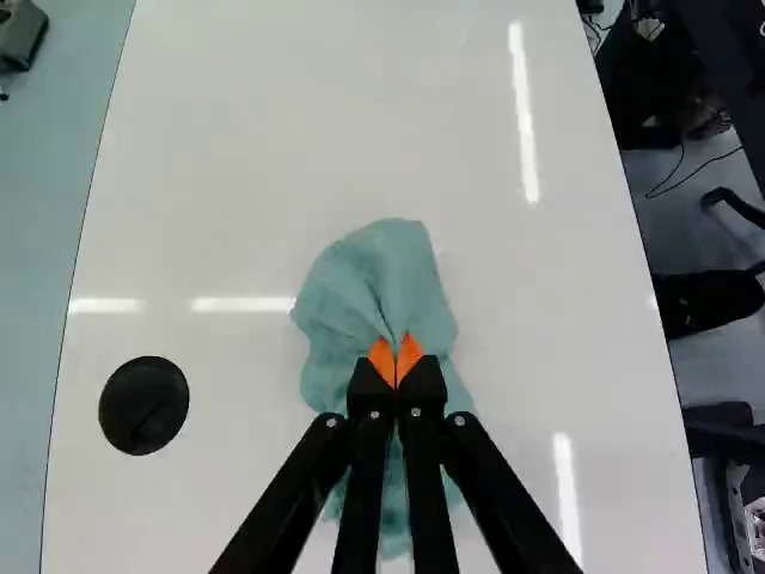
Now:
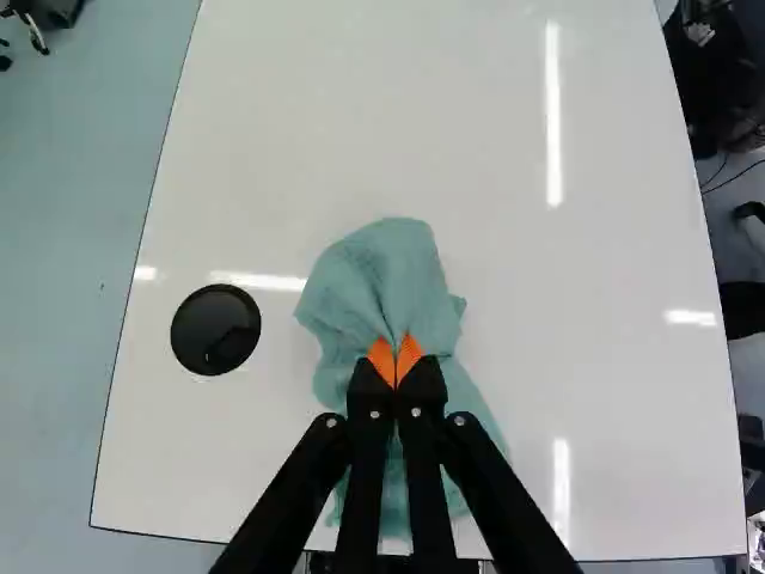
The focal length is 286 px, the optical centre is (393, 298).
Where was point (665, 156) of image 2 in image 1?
[595, 179]
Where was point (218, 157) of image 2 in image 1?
[139, 222]
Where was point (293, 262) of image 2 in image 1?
[220, 327]
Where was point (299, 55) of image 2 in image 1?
[218, 107]
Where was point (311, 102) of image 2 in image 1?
[232, 155]
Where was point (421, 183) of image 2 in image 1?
[348, 232]
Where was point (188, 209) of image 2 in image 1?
[111, 280]
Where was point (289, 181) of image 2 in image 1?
[213, 241]
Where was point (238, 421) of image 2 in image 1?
[172, 501]
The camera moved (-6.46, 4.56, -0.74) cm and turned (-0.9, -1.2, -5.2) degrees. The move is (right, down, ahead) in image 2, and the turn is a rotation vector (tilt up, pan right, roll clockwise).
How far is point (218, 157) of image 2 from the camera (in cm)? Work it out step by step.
In image 1: (139, 222)
Lens distortion: small
Corrected for the turn = (139, 222) rotated by (0.9, 1.2, 5.2) degrees = (156, 196)
Shift in x = 156 - 218 = -62 px
Pixels from centre = 156 - 393 = -237 px
Depth = (focal length · move right - pixels from centre · move ahead) / shift = (286 · (-6.46) - (-237) · (-0.74)) / (-62) = (-1847.56 - 175.38) / (-62) = -2022.94 / (-62) = 32.6 cm
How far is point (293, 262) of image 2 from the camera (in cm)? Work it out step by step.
In image 1: (220, 327)
Lens distortion: small
Corrected for the turn = (220, 327) rotated by (0.9, 1.2, 5.2) degrees = (227, 307)
Shift in x = 227 - 293 = -66 px
Pixels from centre = 227 - 393 = -166 px
Depth = (focal length · move right - pixels from centre · move ahead) / shift = (286 · (-6.46) - (-166) · (-0.74)) / (-66) = (-1847.56 - 122.84) / (-66) = -1970.4 / (-66) = 29.9 cm
